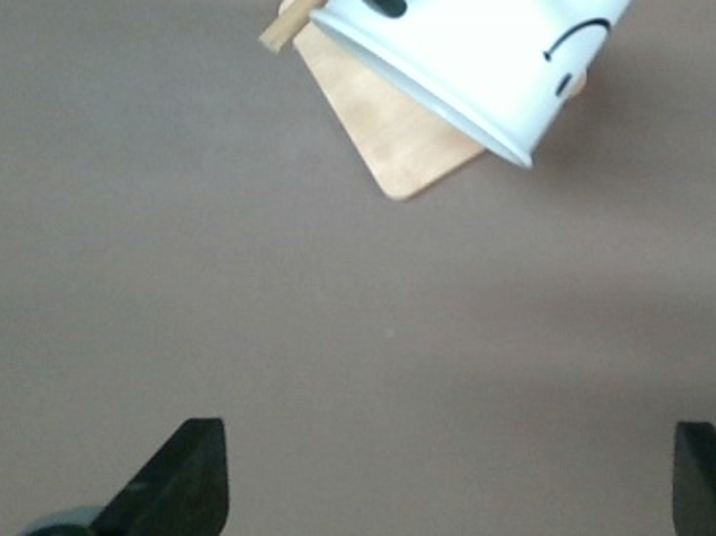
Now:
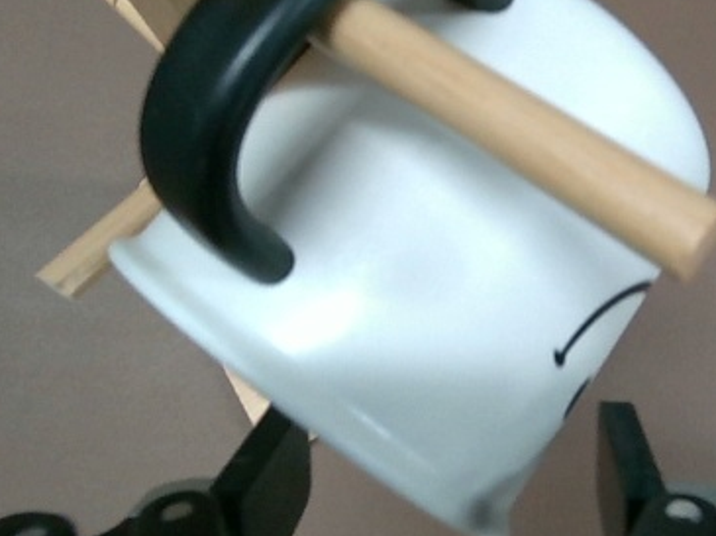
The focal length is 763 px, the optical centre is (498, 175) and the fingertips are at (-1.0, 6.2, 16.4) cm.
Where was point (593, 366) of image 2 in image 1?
[572, 67]
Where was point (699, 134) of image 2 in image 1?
out of view
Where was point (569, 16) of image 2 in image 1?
out of view
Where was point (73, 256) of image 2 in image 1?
[279, 24]
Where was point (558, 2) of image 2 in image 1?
out of view
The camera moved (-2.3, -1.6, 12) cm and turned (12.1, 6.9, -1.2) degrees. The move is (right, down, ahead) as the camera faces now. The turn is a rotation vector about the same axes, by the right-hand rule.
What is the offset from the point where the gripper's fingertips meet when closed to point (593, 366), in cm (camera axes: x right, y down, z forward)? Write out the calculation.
In image 1: (572, 67)
Lens distortion: small
With the camera's turn undone = (572, 67) rotated by (-12.1, -6.9, 1.2) degrees = (480, 230)
Parallax in y = 230 − 366 = -136 px
Pixels from centre = 230 − 175 = 55 px
Depth = (focal length × move down − pixels from centre × move ahead) ÷ parallax = (763 × (-1.6) − 55 × 12) ÷ (-136) = (-1220.8 − 660) ÷ (-136) = -1880.8 ÷ (-136) = 13.8 cm
Right of the camera = (x − centre x) × depth ÷ focal length = (593 − 498) × 13.8 ÷ 763 = 1.7 cm
Down from the camera = (y − centre y) × depth ÷ focal length = (366 − 175) × 13.8 ÷ 763 = 3.5 cm
Offset = (right, down, depth) − fingertips = (1.7, 3.5, 13.8) − (-1.0, 6.2, 16.4) = (2.7, -2.7, -2.6) cm
Is that point where the fingertips would close? no
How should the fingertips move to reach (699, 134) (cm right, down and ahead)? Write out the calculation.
In image 1: out of view, so can't triangulate
Depth by eye ≈ 16.1 cm
Right of the camera = (x − centre x) × depth ÷ focal length = (699 − 498) × 16.1 ÷ 763 = 4.2 cm
Down from the camera = (y − centre y) × depth ÷ focal length = (134 − 175) × 16.1 ÷ 763 = -0.9 cm
Offset = (right, down, depth) − fingertips = (4.2, -0.9, 16.1) − (-1.0, 6.2, 16.4) = (5.2, -7.1, -0.3) cm
Is that point where the fingertips would close? no
